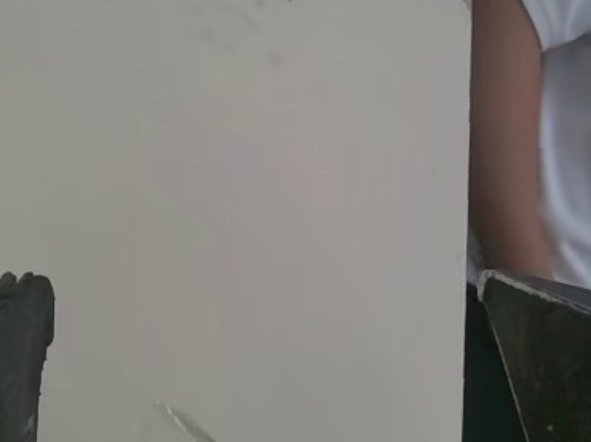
Check whether the distance from the camera to the spot at (265, 8) exceeds 0.7 m. True or false?
false

Find the distance between the spot at (556, 307) and the camera.
0.082 m

how far apart the spot at (553, 380) and the spot at (572, 337)
0.007 m

Has the spot at (556, 169) got more than 0.97 m of space between it and the camera? True or false?
false

